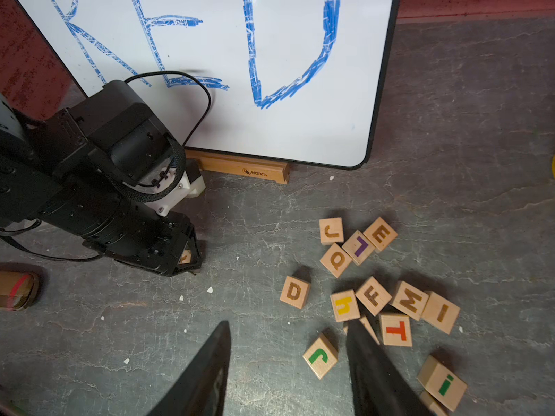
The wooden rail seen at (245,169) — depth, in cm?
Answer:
Maybe 33.0 cm.
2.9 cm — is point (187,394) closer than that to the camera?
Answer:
no
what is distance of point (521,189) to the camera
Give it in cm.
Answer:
The camera is 28.3 cm from point (521,189).
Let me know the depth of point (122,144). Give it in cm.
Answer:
Close to 20.6 cm.
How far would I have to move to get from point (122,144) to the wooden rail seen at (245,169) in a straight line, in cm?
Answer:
They're about 15.3 cm apart.
